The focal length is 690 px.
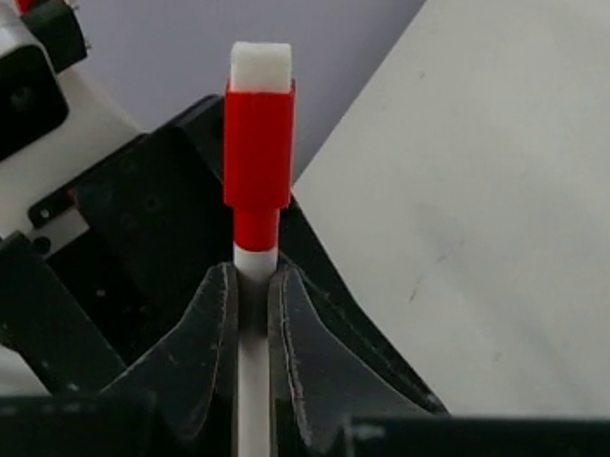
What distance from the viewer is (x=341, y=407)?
0.251 feet

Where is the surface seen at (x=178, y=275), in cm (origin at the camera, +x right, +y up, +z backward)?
(-4.2, -1.5, -22.5)

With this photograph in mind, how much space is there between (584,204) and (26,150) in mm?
322

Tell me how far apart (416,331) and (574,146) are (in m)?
0.163

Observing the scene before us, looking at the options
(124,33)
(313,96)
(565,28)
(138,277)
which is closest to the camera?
(138,277)

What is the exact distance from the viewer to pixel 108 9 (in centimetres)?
63.8

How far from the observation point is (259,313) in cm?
11.1

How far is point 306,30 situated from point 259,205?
1.963 ft

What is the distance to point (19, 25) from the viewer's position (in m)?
0.185

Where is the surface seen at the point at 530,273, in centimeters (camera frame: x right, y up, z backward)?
(13.6, -2.6, -42.5)

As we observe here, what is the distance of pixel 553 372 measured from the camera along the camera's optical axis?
0.386m

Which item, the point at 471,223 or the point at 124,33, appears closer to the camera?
the point at 471,223

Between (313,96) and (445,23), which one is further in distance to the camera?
(313,96)

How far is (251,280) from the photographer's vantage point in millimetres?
131

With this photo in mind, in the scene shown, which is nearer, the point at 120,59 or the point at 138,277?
the point at 138,277

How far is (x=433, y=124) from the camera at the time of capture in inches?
22.41

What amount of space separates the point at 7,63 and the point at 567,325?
323mm

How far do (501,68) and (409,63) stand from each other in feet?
0.431

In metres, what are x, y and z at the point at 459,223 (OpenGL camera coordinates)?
(0.109, 0.005, -0.496)

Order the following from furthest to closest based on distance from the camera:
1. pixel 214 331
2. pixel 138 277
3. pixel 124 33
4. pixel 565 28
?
1. pixel 124 33
2. pixel 565 28
3. pixel 138 277
4. pixel 214 331

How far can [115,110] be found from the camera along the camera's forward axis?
0.220 metres

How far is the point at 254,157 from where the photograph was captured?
124 millimetres
